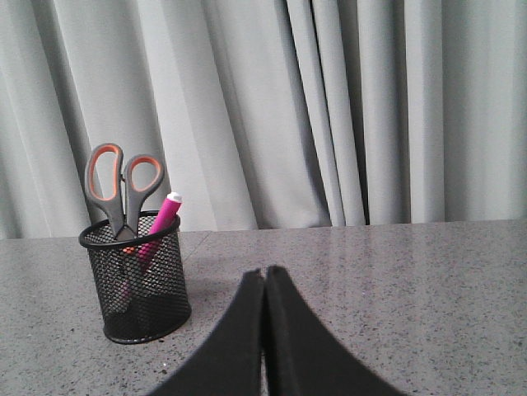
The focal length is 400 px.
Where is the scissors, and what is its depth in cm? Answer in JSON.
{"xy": [123, 226], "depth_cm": 39.7}
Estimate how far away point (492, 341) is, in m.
0.312
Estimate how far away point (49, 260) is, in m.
0.589
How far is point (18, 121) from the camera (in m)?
0.638
